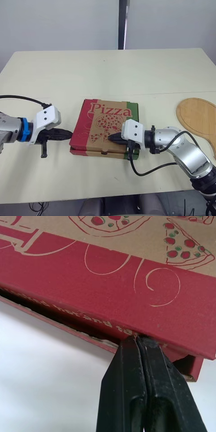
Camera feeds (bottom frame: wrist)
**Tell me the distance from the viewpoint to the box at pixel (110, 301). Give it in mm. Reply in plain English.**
The camera is 99 mm from the box at pixel (110, 301).

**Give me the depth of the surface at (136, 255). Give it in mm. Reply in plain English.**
About 116 mm.

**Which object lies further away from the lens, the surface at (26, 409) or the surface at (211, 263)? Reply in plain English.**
The surface at (26, 409) lies farther out.

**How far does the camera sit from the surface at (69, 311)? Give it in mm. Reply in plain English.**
That's 110 mm.

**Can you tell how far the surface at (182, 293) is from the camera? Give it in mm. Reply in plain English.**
Roughly 96 mm.

